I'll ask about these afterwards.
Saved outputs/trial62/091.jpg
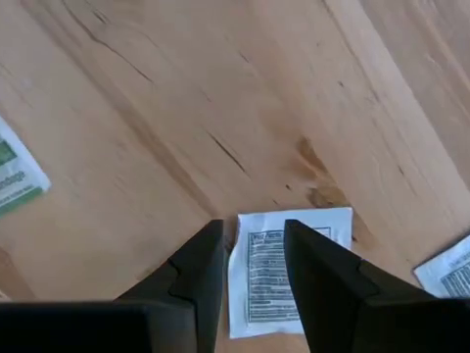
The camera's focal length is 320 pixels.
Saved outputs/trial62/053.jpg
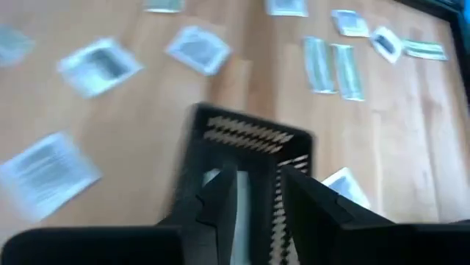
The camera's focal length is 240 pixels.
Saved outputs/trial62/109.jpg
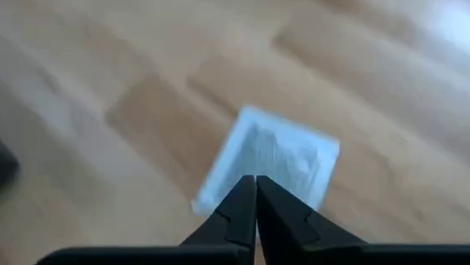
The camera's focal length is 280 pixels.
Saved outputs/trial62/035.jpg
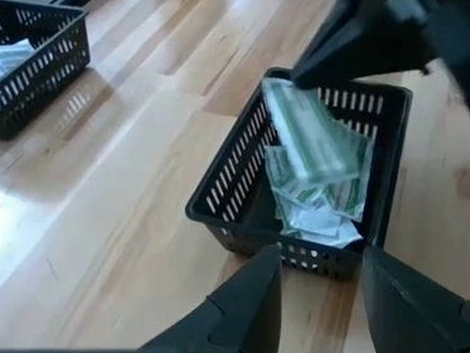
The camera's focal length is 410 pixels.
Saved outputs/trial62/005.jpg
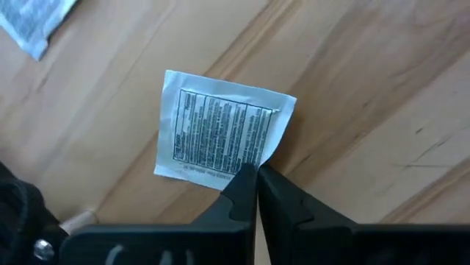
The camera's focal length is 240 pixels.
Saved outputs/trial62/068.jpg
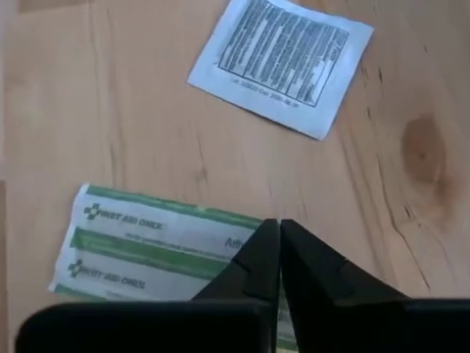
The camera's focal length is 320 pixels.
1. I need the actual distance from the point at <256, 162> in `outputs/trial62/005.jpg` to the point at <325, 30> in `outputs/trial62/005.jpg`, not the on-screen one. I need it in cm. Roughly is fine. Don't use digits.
Five centimetres.
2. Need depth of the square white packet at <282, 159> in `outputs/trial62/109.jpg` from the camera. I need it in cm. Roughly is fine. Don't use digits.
Fourteen centimetres.
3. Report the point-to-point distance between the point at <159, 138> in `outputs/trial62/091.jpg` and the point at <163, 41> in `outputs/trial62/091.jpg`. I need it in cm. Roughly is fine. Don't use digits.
Four centimetres.
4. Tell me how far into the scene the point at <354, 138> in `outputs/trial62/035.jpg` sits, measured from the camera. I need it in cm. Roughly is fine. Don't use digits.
Thirty centimetres.
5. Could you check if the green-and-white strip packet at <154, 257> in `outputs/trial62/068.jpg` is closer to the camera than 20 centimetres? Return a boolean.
True
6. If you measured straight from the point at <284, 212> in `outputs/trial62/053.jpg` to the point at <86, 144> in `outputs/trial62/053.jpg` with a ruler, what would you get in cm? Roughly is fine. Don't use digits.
Nineteen centimetres.
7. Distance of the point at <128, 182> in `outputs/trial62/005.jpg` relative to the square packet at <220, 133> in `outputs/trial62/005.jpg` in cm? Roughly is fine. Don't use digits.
Five centimetres.
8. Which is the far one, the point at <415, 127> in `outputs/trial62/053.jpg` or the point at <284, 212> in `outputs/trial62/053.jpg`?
The point at <415, 127> in `outputs/trial62/053.jpg`.
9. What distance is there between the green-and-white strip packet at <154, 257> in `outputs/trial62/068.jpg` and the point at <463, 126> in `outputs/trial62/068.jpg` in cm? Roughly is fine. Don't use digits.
Thirteen centimetres.
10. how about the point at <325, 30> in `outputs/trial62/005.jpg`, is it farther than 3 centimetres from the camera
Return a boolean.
True
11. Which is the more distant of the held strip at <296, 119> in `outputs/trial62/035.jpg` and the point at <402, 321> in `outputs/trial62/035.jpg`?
The held strip at <296, 119> in `outputs/trial62/035.jpg`.
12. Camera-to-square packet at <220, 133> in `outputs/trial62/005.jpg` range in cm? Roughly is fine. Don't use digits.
Nine centimetres.
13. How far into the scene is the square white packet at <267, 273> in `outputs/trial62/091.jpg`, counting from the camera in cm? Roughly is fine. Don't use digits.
Fifteen centimetres.
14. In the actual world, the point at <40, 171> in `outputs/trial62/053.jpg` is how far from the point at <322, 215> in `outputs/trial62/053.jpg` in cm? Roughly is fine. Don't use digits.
Twenty-three centimetres.
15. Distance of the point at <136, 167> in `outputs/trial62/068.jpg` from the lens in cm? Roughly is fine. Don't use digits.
Thirteen centimetres.
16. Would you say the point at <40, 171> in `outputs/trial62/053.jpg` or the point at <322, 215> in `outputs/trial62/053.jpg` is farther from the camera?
The point at <40, 171> in `outputs/trial62/053.jpg`.
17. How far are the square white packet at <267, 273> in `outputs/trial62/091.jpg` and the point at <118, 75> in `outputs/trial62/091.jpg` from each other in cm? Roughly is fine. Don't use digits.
Eleven centimetres.
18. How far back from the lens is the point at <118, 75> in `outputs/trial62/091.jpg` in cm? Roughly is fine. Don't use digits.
Twelve centimetres.
